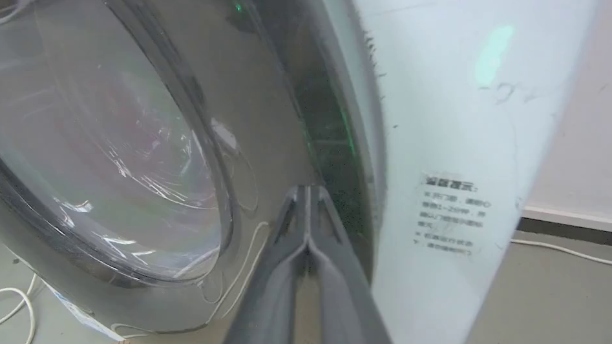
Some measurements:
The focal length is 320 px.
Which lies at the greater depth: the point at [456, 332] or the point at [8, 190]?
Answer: The point at [8, 190].
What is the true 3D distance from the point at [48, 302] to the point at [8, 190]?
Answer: Around 52.0 cm.
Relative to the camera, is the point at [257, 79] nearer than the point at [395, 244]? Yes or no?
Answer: Yes.
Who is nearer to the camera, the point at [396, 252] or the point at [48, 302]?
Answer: The point at [396, 252].
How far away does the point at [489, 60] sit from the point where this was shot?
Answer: Around 11.3 cm.
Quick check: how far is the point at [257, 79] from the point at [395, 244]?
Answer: Around 11.8 cm.
